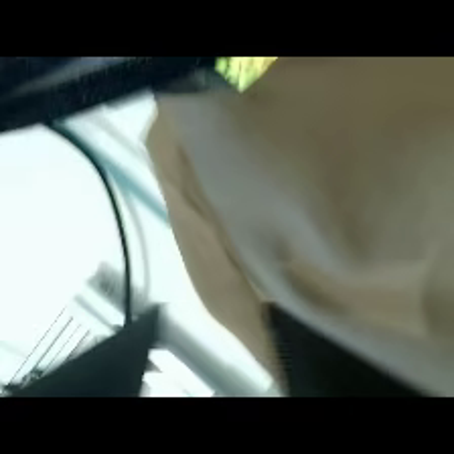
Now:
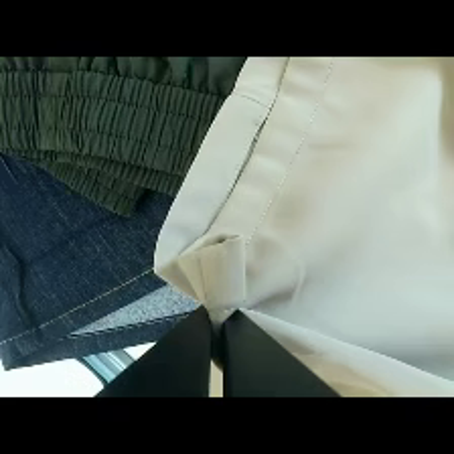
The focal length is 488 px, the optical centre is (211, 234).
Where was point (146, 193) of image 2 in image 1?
out of view
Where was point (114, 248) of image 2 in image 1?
out of view
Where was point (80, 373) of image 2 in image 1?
[48, 153]
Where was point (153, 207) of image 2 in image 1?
out of view
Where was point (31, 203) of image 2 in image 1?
out of view
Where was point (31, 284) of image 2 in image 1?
out of view
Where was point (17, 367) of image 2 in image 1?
out of view
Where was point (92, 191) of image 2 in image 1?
out of view
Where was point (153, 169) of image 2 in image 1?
out of view
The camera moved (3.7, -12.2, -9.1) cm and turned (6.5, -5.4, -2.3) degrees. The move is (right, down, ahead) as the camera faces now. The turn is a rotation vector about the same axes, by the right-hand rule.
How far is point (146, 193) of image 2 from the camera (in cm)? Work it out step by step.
In image 1: out of view, so can't triangulate
Depth ≈ 31.8 cm
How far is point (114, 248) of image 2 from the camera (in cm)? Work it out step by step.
In image 1: out of view, so can't triangulate
Depth ≈ 33.2 cm
